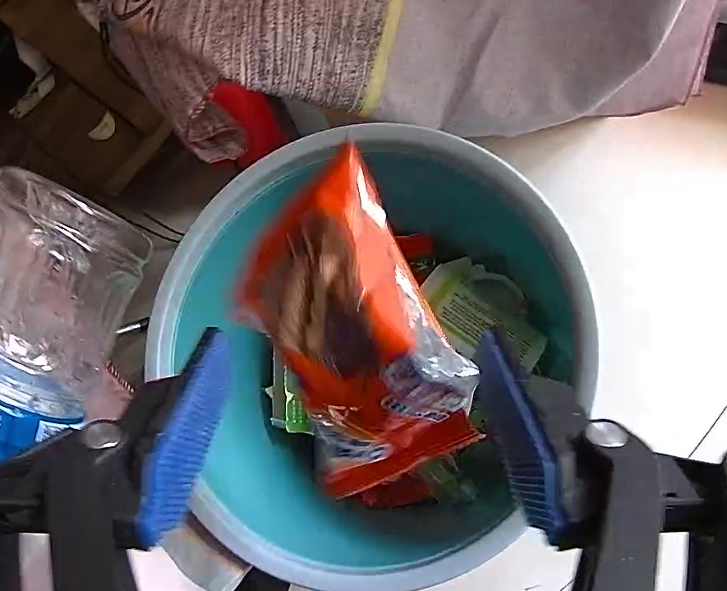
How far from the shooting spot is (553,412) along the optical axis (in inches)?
3.51

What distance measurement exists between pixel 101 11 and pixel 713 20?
575mm

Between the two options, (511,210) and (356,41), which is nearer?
(511,210)

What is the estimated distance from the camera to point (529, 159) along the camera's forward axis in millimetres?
686

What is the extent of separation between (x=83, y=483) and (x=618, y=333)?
0.64m

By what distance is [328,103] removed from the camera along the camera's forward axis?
32.5 centimetres

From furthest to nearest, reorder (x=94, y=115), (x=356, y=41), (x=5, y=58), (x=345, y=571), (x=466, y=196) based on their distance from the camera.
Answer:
(x=94, y=115), (x=5, y=58), (x=356, y=41), (x=466, y=196), (x=345, y=571)

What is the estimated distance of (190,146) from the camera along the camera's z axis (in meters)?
0.34

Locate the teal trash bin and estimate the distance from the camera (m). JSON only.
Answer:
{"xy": [560, 257], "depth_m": 0.205}

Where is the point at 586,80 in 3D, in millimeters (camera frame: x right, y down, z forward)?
(184, -167, 355)

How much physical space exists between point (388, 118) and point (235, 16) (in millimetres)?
141

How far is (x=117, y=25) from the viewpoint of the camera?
324mm

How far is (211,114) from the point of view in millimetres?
327

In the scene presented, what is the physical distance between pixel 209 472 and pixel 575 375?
193mm

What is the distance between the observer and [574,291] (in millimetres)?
200

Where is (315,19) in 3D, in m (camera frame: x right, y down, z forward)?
(-0.029, -0.165, 0.271)

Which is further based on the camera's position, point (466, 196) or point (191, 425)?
point (466, 196)

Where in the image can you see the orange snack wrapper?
(363,331)

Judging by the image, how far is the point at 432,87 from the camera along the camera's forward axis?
356mm
